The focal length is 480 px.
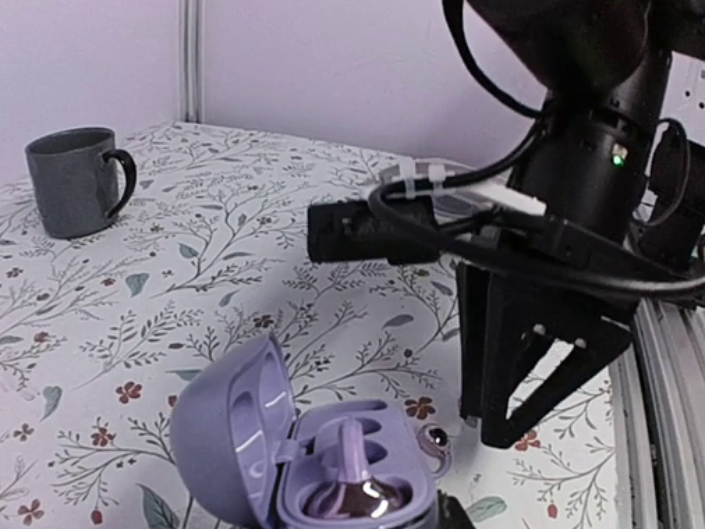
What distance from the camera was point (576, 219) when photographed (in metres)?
0.17

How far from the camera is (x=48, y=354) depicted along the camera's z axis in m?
0.27

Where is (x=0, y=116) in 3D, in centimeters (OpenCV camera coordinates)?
(-45.6, -19.5, 48.0)

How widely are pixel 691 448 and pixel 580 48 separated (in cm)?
25.6

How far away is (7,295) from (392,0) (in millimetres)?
623

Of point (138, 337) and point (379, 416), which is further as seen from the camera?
point (138, 337)

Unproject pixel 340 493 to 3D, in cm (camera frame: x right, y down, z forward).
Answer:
(-0.2, 3.6, 6.8)

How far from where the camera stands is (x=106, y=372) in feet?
0.85

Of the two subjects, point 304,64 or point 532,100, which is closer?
point 532,100

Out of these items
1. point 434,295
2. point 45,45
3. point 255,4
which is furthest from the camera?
point 255,4

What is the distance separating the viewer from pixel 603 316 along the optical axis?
0.17 metres

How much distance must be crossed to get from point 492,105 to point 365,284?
42.1cm

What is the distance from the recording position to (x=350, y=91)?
72.2 centimetres

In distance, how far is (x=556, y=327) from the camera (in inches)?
6.79

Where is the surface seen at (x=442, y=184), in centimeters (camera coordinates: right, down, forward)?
(3.3, -2.9, 17.0)

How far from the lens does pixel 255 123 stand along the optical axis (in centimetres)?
81.2

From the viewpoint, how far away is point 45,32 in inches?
19.73

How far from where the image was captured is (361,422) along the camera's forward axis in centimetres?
9.6

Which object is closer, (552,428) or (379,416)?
(379,416)

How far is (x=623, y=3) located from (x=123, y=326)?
329mm

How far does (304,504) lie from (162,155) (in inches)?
25.43

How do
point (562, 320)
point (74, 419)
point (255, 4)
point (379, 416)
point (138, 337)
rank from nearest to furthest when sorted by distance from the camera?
point (379, 416), point (562, 320), point (74, 419), point (138, 337), point (255, 4)

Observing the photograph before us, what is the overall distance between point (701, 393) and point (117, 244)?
1.634ft
